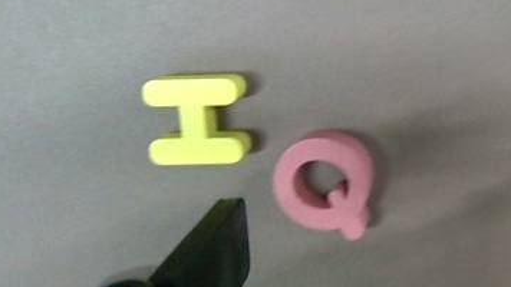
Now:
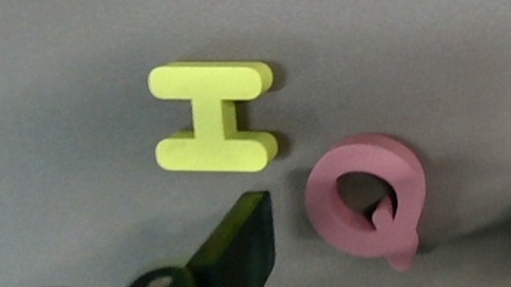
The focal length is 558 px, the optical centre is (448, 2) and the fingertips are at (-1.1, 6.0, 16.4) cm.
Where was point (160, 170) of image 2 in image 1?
[153, 165]
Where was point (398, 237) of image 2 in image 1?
[350, 212]
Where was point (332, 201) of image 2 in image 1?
[294, 185]
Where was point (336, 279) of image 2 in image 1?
[298, 247]
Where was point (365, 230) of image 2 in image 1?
[321, 207]
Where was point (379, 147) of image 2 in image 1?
[336, 140]
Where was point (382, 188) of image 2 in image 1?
[337, 172]
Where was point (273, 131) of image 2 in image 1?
[249, 129]
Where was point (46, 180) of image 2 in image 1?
[54, 179]
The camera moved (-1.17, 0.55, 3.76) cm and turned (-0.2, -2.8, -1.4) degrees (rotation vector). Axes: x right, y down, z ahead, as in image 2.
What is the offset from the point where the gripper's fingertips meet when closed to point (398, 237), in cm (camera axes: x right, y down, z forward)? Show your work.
Same point in image 1: (350, 212)
Lens distortion: small
Corrected for the turn = (350, 212) rotated by (0.2, 2.8, 1.4) degrees = (373, 206)
Parallax in y = 206 - 237 = -31 px
Pixels from centre = 206 - 2 = 204 px
Depth = (focal length * move down - pixels from centre * move ahead) / parallax = (558 * 0.55 - 204 * 3.76) / (-31) = (306.9 - 767.04) / (-31) = -460.14 / (-31) = 14.8 cm
Right of the camera = (x - centre x) * depth / focal length = (398 - 448) * 14.8 / 558 = -1.3 cm
Down from the camera = (y - centre y) * depth / focal length = (237 - 2) * 14.8 / 558 = 6.2 cm
Offset = (right, down, depth) - fingertips = (-1.3, 6.2, 14.8) - (-1.1, 6.0, 16.4) = (-0.2, 0.2, -1.6) cm
Would the fingertips close on that exact spot? yes
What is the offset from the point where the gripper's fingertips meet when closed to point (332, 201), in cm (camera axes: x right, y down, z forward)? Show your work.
Same point in image 1: (294, 185)
Lens distortion: small
Corrected for the turn = (294, 185) rotated by (0.2, 2.8, 1.4) degrees = (319, 177)
Parallax in y = 177 - 201 = -24 px
Pixels from centre = 177 - 2 = 175 px
Depth = (focal length * move down - pixels from centre * move ahead) / parallax = (558 * 0.55 - 175 * 3.76) / (-24) = (306.9 - 658) / (-24) = -351.1 / (-24) = 14.6 cm
Right of the camera = (x - centre x) * depth / focal length = (332 - 448) * 14.6 / 558 = -3.0 cm
Down from the camera = (y - centre y) * depth / focal length = (201 - 2) * 14.6 / 558 = 5.2 cm
Offset = (right, down, depth) - fingertips = (-3.0, 5.2, 14.6) - (-1.1, 6.0, 16.4) = (-1.9, -0.8, -1.8) cm
Would the fingertips close on that exact spot? yes
